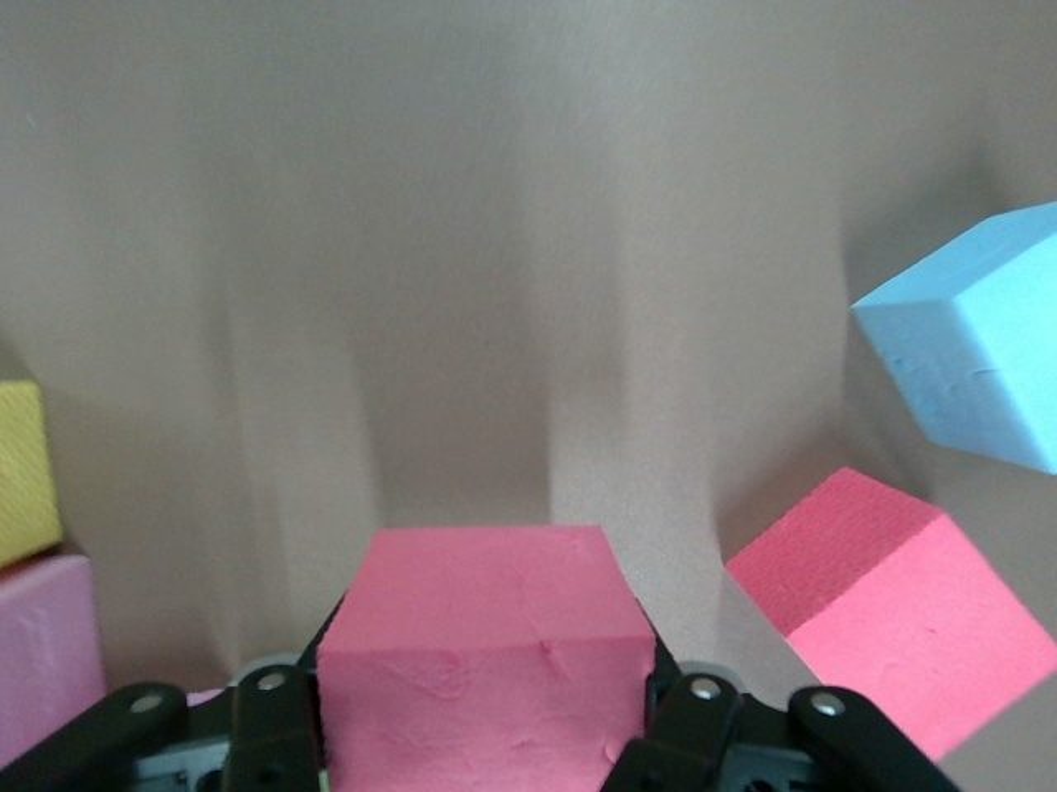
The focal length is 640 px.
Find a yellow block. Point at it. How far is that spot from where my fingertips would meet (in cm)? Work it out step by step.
Where the fingertips would meet: at (493, 644), depth: about 16.4 cm
Yellow block: at (30, 528), depth: about 22.7 cm
Ahead = object depth - fingertip depth = 22.7 - 16.4 = 6.3 cm
Right of the fingertips: about -17.0 cm
Down from the fingertips: about -1.7 cm
Distance = sqrt(ahead^2 + right^2 + down^2) = sqrt(6.3^2 + (-17.0)^2 + (-1.7)^2) = 18.2 cm
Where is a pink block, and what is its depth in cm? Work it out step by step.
Position in the image: (486, 652)
Edges: (319, 660), (653, 660)
Span in pixels = 653 - 319 = 334 px
True span: about 5.8 cm
Depth = focal length * true span / span in pixels = 640 * 5.8 / 334 = 11.1 cm
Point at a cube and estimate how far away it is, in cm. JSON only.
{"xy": [960, 329], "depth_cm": 18.0}
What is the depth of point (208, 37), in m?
0.22
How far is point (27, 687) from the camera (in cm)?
21.4
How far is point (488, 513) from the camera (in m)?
0.24
